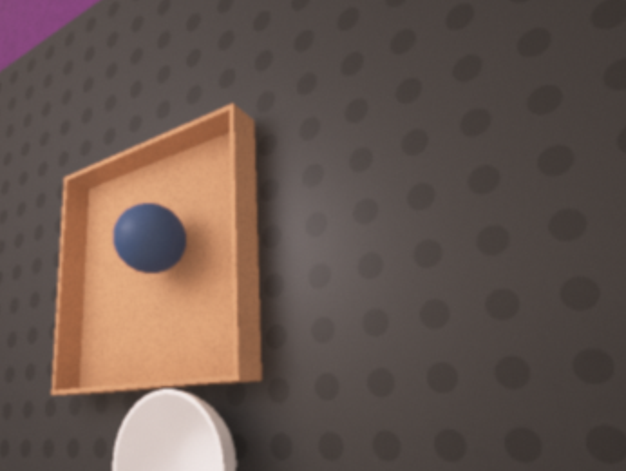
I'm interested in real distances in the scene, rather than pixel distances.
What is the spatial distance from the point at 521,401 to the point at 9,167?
0.724 metres

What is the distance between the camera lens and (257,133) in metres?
0.463

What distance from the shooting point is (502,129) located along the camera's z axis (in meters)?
0.348

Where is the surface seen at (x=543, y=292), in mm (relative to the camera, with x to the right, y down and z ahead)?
(148, 38, 302)

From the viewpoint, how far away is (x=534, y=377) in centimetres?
28.9

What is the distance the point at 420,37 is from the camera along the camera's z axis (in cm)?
40.3

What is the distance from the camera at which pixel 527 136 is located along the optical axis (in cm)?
33.8

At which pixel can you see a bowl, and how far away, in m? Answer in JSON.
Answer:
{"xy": [172, 468], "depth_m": 0.398}

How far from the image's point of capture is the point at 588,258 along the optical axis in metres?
0.296

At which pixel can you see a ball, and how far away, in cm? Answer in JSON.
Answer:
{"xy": [149, 238], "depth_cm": 41.3}

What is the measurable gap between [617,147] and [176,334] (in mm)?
380

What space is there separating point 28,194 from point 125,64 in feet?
0.736

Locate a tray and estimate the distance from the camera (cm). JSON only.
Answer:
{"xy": [181, 301], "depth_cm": 45.0}

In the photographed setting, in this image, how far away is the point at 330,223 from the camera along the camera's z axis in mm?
395

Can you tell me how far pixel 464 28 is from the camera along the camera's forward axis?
0.386 m

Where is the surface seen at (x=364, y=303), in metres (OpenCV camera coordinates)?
(0.040, 0.054, 0.360)
